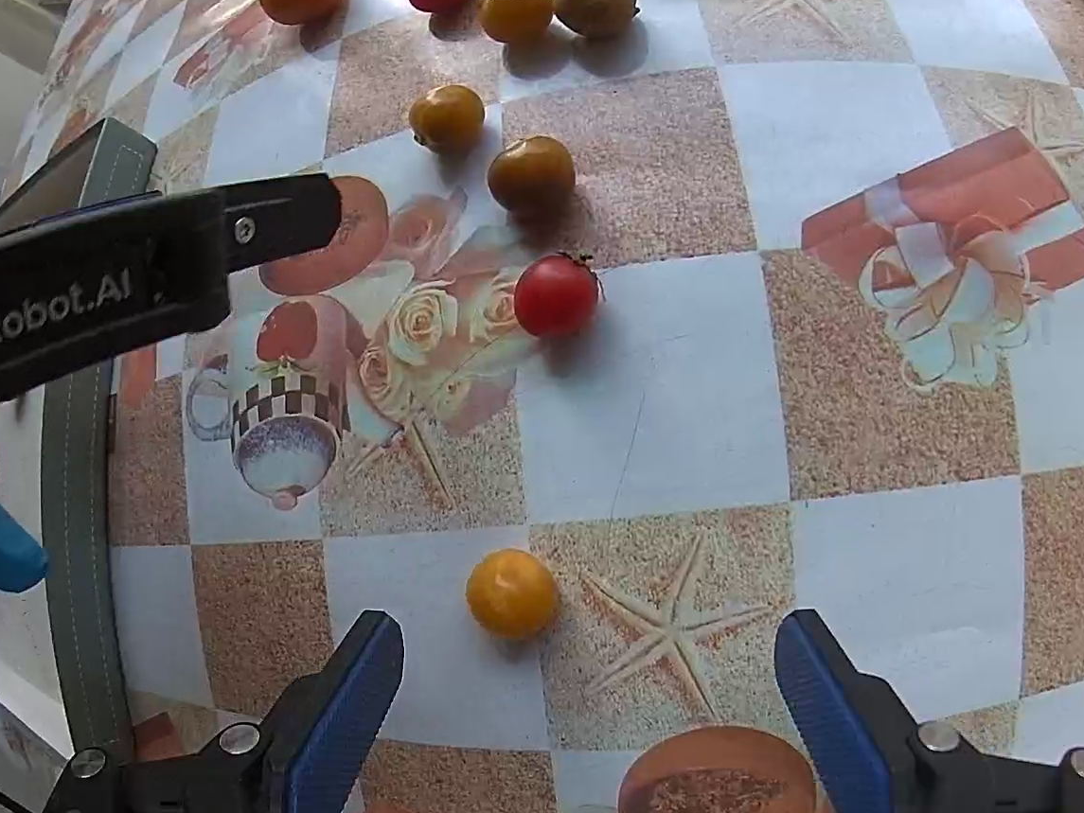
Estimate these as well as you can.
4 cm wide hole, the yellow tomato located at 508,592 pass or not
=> Yes
